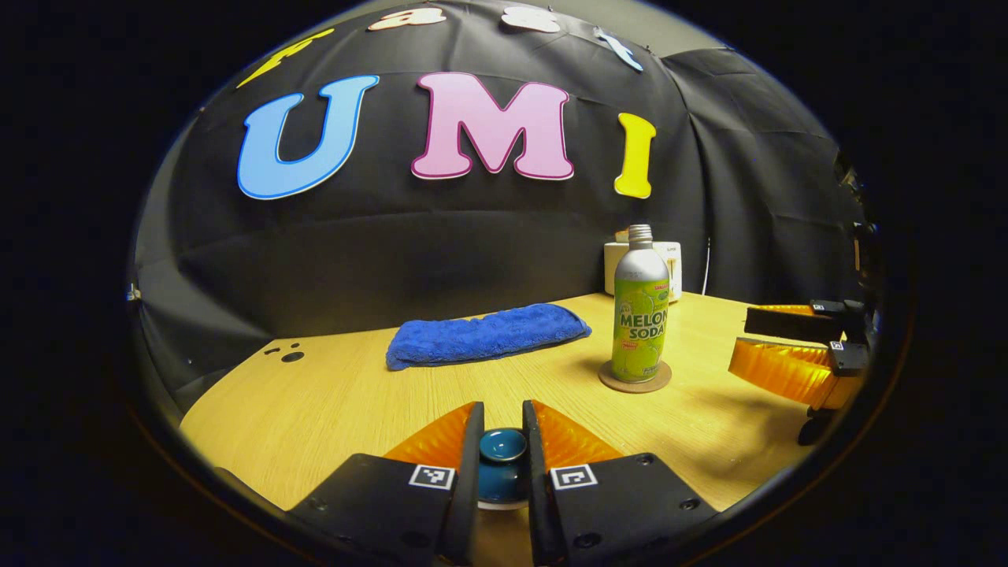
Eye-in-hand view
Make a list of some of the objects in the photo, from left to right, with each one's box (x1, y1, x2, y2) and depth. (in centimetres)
1. blue towel: [387, 304, 591, 370], 42.4 cm
2. pink letter M: [411, 72, 573, 180], 38.2 cm
3. round brown coaster: [598, 360, 672, 393], 23.9 cm
4. white box: [603, 242, 682, 302], 47.6 cm
5. green melon soda bottle: [612, 224, 669, 383], 21.8 cm
6. yellow letter I: [614, 113, 657, 198], 58.3 cm

